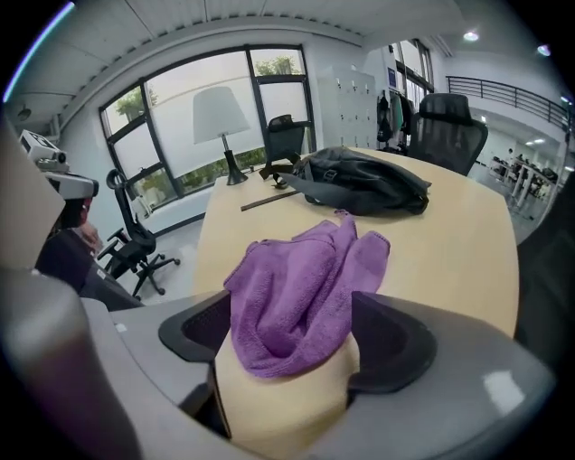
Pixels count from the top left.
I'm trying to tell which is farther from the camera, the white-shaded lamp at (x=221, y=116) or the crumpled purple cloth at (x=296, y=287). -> the white-shaded lamp
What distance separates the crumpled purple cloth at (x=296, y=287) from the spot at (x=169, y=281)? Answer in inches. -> approximately 64.4 inches
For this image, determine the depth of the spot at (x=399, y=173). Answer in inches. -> approximately 7.0 inches
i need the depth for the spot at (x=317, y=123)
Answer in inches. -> approximately 78.1 inches
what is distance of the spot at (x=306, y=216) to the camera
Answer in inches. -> approximately 9.9 inches
